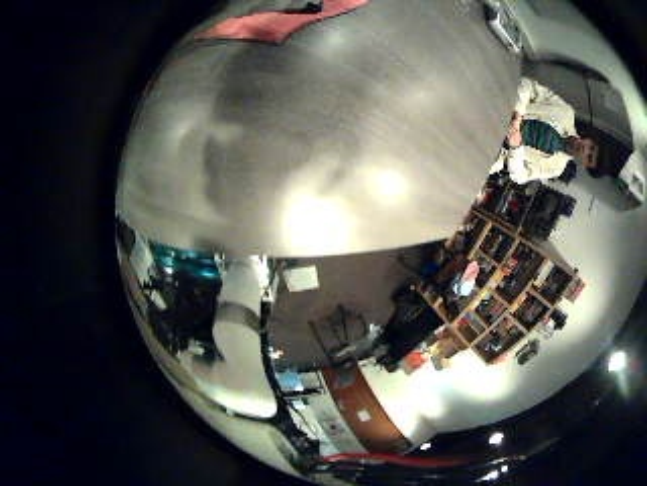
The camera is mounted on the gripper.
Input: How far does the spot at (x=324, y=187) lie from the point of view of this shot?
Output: The camera is separated from the spot at (x=324, y=187) by 21 centimeters.
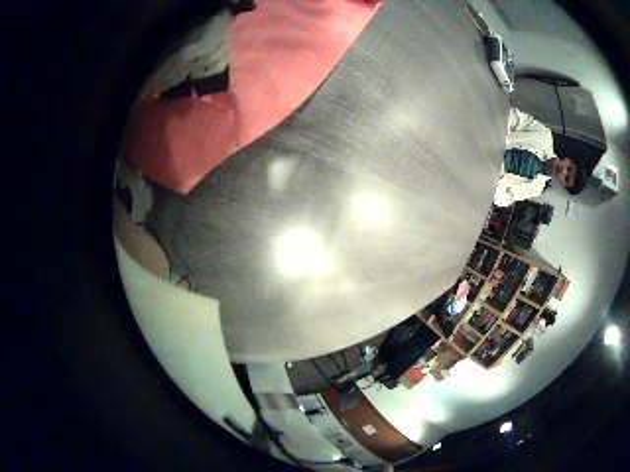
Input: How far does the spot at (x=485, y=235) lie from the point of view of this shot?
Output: The camera is separated from the spot at (x=485, y=235) by 155 centimeters.
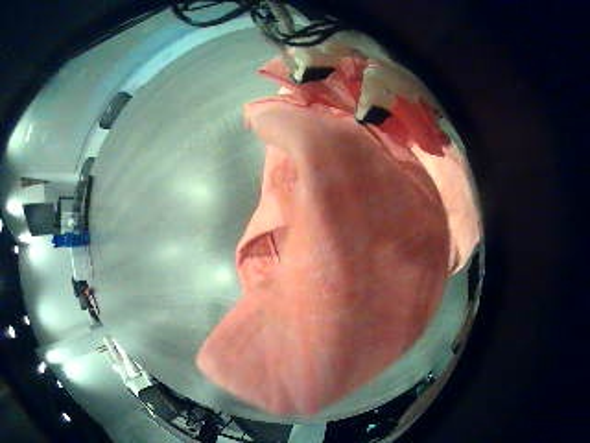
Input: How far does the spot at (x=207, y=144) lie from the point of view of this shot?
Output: The camera is separated from the spot at (x=207, y=144) by 15 centimeters.
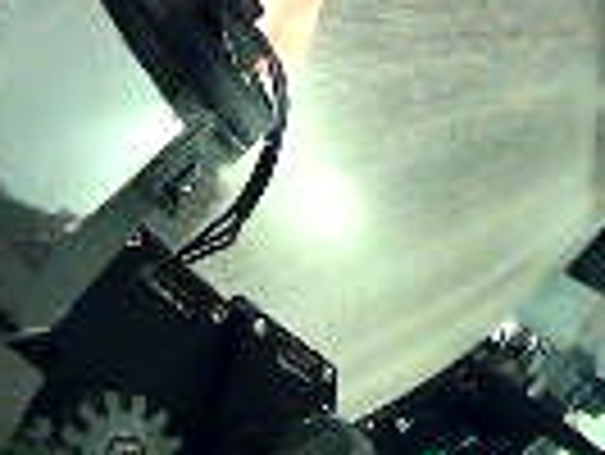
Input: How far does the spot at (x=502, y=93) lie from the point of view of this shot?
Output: The camera is separated from the spot at (x=502, y=93) by 18 centimeters.
